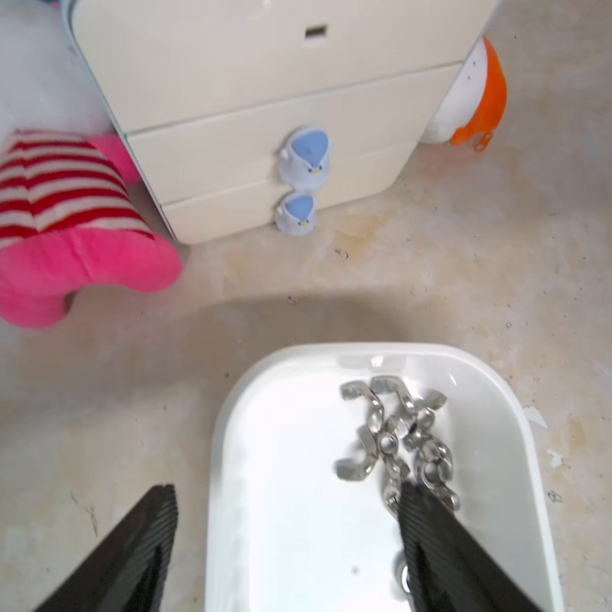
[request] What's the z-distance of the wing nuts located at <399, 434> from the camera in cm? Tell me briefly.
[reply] About 23.2 centimetres from the camera.
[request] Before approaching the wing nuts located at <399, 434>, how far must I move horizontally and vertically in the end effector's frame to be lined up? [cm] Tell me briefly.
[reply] You'd move 6.9 centimetres to the right and 8.9 centimetres down.
